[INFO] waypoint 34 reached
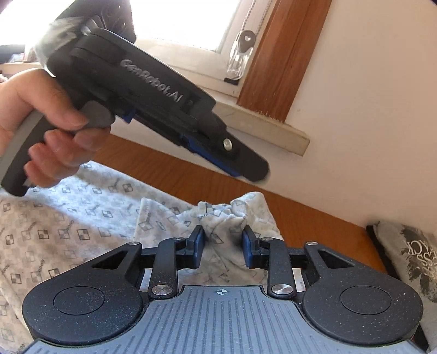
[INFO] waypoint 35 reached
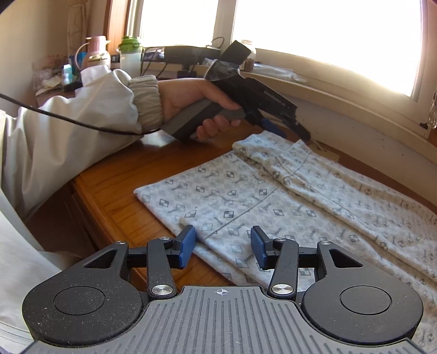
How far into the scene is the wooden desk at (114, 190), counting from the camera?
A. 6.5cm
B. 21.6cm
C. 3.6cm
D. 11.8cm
B

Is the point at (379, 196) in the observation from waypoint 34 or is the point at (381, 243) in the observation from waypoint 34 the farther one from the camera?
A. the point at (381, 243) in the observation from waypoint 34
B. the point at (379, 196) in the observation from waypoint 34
B

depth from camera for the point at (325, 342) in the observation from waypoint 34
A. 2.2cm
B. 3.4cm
B

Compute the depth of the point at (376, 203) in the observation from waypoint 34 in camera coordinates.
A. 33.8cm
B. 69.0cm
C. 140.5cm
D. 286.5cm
A

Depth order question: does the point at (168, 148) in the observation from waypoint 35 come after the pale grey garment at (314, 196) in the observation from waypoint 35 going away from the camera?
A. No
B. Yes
B

